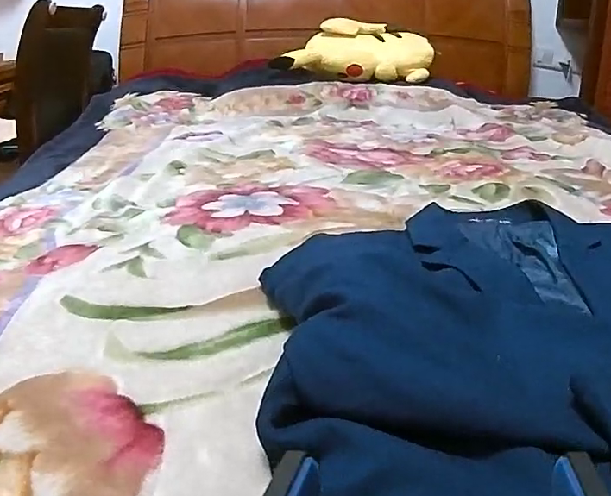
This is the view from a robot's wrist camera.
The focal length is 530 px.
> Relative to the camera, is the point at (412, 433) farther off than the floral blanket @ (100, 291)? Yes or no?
No.
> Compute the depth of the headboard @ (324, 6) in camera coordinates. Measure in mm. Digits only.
1698
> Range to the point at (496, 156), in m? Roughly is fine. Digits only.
0.95
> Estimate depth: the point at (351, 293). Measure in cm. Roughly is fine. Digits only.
30
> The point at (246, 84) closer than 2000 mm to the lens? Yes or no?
Yes.
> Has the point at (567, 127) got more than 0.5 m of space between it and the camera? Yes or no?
Yes.
